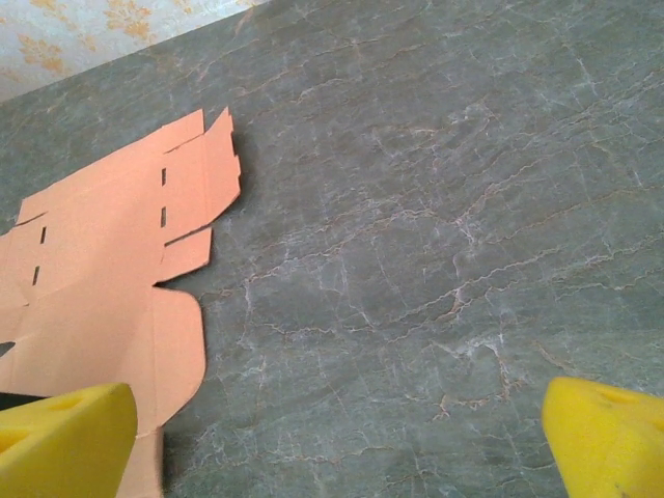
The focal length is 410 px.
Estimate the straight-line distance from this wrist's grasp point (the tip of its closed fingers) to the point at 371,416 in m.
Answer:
0.133

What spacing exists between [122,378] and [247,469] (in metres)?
0.120

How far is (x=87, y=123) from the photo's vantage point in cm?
45.7

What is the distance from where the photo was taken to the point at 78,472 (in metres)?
0.075

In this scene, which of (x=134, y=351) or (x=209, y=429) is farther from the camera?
(x=134, y=351)

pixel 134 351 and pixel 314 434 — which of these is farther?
pixel 134 351

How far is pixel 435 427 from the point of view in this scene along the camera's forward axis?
7.87 inches

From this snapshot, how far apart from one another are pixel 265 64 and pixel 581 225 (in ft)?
0.996

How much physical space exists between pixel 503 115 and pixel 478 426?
18.9 cm

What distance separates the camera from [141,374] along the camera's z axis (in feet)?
0.914

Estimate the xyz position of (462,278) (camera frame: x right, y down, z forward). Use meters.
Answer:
(0.070, 0.018, 0.227)

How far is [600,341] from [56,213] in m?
0.464

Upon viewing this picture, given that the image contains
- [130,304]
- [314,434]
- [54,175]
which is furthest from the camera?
[54,175]

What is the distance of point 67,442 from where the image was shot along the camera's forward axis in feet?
0.236

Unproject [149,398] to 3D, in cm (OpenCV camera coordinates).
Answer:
(-12.4, 10.2, 26.7)

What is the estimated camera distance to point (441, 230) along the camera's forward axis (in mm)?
244

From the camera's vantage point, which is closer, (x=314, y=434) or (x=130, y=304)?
(x=314, y=434)

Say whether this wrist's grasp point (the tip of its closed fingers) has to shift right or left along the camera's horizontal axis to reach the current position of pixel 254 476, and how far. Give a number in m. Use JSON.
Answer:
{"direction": "left", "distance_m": 0.045}

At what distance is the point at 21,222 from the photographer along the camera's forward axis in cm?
41.8

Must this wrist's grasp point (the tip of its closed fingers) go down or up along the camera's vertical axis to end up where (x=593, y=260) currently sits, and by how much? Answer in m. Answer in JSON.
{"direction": "up", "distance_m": 0.027}

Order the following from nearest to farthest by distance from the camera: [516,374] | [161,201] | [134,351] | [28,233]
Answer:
[516,374] < [134,351] < [161,201] < [28,233]

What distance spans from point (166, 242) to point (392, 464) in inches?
9.26

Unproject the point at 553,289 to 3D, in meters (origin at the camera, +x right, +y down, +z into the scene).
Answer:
(0.112, 0.023, 0.207)

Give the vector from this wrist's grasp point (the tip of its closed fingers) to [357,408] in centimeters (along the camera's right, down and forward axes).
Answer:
(1.1, 5.2, 12.4)

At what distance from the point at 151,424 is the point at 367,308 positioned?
0.521ft

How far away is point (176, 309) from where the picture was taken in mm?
291

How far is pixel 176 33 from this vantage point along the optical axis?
1.531 feet
